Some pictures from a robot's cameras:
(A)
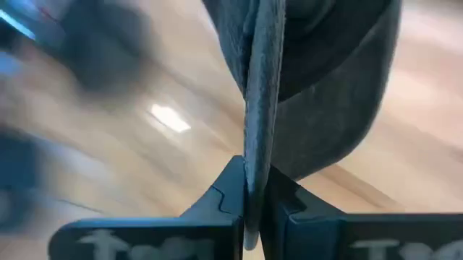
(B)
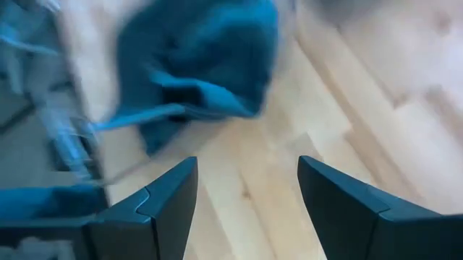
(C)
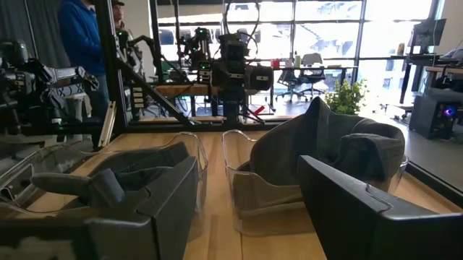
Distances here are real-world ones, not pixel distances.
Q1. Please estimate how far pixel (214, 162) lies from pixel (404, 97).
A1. About 4.489 m.

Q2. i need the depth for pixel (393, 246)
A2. About 0.055 m.

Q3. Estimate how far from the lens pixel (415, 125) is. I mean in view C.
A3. About 3.189 m.

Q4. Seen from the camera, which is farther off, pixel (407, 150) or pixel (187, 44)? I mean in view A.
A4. Pixel (187, 44).

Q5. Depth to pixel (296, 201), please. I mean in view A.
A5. About 0.066 m.

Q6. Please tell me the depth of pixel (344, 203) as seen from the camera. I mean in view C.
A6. About 0.072 m.

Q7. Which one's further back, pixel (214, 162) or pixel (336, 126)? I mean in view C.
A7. Pixel (214, 162).

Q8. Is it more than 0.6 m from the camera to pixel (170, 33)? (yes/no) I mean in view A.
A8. No.

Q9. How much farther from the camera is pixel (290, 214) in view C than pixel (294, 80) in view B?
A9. 0.064 m.

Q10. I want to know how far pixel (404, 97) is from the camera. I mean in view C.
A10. About 3.892 m.

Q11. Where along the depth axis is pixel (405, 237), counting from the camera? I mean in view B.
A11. About 0.051 m.

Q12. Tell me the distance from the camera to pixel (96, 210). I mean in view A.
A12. About 0.451 m.

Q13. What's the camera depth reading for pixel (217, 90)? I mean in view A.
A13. About 0.384 m.

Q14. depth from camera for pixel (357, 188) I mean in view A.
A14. About 0.267 m.

